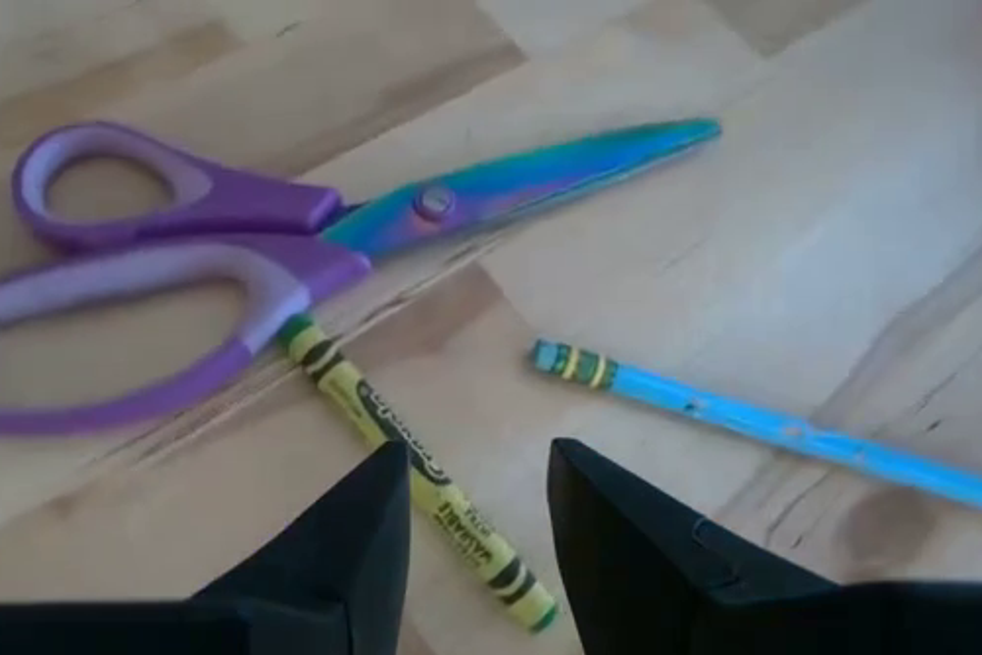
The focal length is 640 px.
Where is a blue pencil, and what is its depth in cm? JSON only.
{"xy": [783, 430], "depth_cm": 15.7}
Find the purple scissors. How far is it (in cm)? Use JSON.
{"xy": [249, 228], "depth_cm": 15.6}
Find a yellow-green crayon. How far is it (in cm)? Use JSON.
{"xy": [481, 546], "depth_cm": 13.7}
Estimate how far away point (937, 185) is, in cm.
20.1
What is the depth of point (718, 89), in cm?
20.3
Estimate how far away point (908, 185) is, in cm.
20.0
